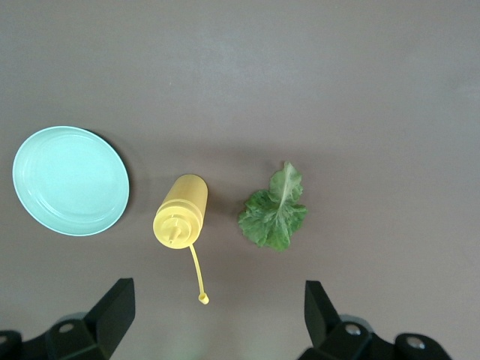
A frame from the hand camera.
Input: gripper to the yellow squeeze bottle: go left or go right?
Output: Left.
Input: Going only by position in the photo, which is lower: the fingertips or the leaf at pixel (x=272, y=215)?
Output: The fingertips.
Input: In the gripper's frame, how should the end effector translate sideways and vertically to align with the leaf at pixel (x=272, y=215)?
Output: Right by 7 cm, then down by 5 cm.
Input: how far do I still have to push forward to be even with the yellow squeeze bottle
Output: About 21 cm.
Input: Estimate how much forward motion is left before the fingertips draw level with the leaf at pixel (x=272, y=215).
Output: About 37 cm.
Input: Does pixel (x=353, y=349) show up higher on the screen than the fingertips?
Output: No.
